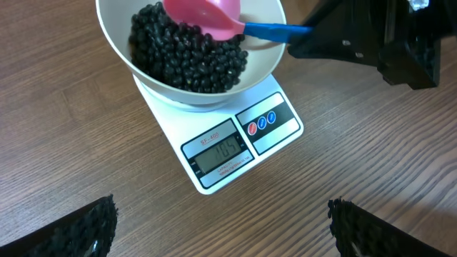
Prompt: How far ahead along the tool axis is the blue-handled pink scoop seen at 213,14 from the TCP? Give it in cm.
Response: About 16.4 centimeters, forward only.

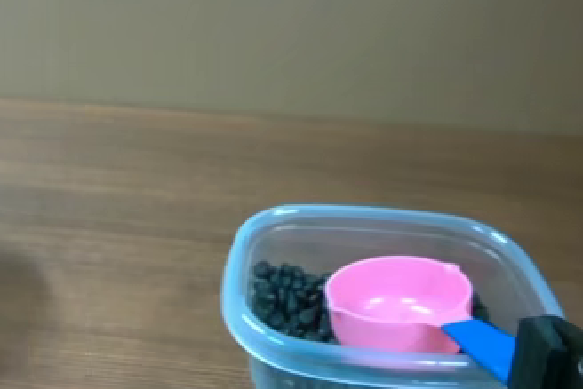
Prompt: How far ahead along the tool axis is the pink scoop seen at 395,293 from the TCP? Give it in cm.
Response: About 18.7 centimeters, forward only.

